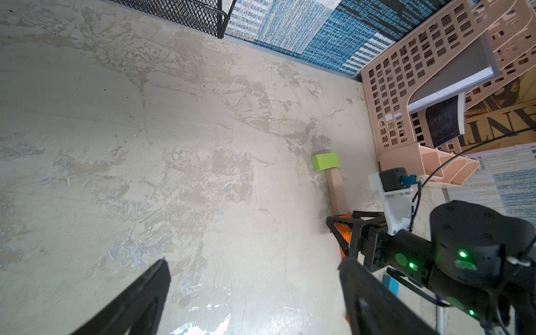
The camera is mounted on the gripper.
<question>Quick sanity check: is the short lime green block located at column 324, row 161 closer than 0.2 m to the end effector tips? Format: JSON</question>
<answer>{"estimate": false}</answer>
